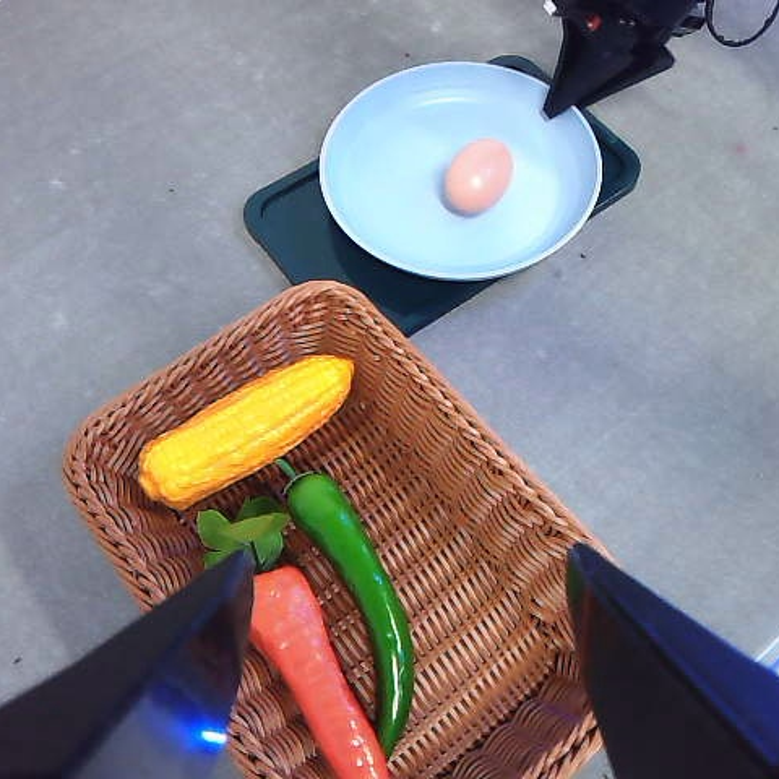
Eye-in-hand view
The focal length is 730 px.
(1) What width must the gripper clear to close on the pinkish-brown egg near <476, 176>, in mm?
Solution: 60
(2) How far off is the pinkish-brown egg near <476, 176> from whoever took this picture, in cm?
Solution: 53.2
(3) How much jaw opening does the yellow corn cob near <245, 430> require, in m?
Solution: 0.047
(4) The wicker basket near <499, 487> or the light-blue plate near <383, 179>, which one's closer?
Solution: wicker basket
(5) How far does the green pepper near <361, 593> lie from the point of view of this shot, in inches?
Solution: 15.4
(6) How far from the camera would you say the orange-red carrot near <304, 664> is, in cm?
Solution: 37.3
